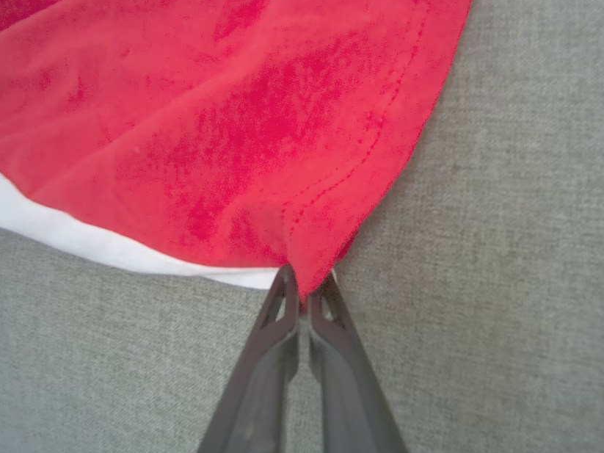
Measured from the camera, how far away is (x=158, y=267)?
0.119 meters

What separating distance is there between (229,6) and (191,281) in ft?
0.310

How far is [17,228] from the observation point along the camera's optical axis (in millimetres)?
137

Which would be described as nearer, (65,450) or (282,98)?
(282,98)

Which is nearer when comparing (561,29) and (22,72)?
(561,29)

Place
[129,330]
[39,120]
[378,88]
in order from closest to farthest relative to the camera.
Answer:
[378,88], [129,330], [39,120]

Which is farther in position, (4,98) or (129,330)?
(4,98)

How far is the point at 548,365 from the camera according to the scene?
3.13 inches

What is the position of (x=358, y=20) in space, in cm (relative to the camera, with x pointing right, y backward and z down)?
(1.6, -10.5, -6.0)

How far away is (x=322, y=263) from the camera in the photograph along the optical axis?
92mm

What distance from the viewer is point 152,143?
0.116 meters

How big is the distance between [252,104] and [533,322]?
9.6 cm

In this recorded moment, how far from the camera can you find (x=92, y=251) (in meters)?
0.128

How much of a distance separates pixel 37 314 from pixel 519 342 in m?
0.165

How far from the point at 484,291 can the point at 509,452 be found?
0.038 m

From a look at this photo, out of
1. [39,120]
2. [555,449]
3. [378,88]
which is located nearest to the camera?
[555,449]

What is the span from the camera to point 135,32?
0.138m

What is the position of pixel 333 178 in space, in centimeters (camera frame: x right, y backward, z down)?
(0.9, -10.1, -1.3)

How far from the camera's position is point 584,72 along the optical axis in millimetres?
88

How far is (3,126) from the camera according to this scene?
0.493 ft

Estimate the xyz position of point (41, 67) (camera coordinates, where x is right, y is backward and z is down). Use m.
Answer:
(-0.105, -0.148, -0.064)

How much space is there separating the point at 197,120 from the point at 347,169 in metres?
0.049

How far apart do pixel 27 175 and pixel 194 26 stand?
0.271 feet
